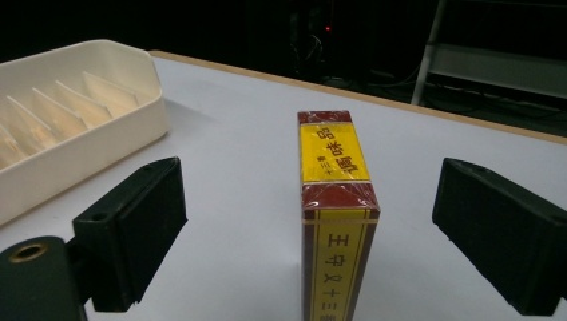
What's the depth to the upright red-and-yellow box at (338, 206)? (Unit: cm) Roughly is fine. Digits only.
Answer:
9
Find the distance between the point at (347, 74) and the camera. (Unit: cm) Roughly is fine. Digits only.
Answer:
189
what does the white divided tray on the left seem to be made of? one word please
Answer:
plastic
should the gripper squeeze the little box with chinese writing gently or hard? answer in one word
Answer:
gently
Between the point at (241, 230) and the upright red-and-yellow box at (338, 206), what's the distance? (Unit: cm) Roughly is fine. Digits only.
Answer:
16
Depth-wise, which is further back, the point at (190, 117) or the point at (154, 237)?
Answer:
point at (190, 117)
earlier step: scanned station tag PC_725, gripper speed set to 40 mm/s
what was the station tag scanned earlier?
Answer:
PC_725
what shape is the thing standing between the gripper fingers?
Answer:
a tall, narrow rectangular box
